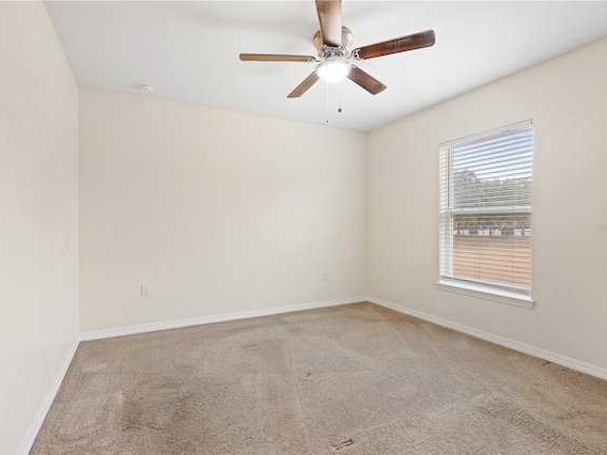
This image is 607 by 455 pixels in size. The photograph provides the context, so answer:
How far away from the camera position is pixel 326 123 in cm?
424

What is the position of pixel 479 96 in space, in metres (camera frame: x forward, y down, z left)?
(3.19, -1.32, -1.77)

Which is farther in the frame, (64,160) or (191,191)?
(191,191)

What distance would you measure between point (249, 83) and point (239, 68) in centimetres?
29

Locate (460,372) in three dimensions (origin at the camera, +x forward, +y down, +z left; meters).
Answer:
(2.45, 1.13, -1.21)

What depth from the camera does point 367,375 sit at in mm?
2380

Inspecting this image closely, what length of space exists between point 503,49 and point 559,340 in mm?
2378

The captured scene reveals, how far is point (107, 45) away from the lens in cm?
234

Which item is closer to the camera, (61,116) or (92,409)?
(92,409)

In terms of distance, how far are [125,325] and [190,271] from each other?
830mm

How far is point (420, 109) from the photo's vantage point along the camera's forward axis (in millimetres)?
3754

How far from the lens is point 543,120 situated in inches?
107

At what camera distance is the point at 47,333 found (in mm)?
1922

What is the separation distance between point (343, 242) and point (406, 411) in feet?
9.01

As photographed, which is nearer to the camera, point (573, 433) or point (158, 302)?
point (573, 433)

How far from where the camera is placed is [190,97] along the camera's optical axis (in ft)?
10.8

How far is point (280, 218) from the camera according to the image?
404cm

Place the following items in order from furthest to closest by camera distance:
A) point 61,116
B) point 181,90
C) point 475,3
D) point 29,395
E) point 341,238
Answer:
point 341,238 → point 181,90 → point 61,116 → point 475,3 → point 29,395

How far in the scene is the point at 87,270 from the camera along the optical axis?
300 centimetres

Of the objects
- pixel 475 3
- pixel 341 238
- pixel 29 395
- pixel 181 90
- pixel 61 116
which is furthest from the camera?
pixel 341 238

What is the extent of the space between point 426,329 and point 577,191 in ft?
6.09

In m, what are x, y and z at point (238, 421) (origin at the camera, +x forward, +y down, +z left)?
(1.79, 1.13, 0.38)

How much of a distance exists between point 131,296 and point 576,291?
403cm
